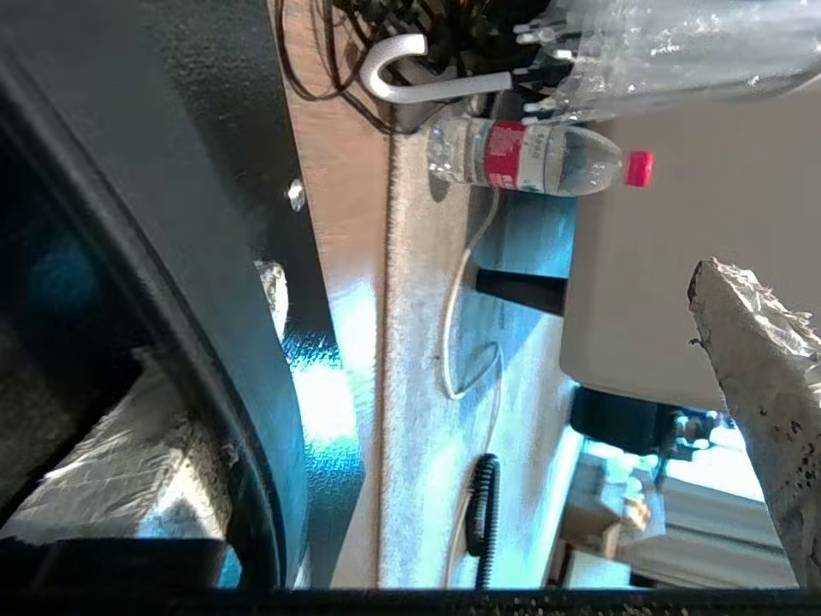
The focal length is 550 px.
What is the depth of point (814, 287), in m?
0.55
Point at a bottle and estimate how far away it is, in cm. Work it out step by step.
Location: (550, 159)
Edge pixels: (520, 190), (529, 125)
Size in pixels = √((529 - 520)² + (190 - 125)²) = 66 px
Physical size ≈ 5.8 cm
Depth = focal length × physical size / size in pixels = 550 × 5.8 / 66 = 48.3 cm
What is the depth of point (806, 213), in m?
0.54
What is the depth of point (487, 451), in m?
0.97
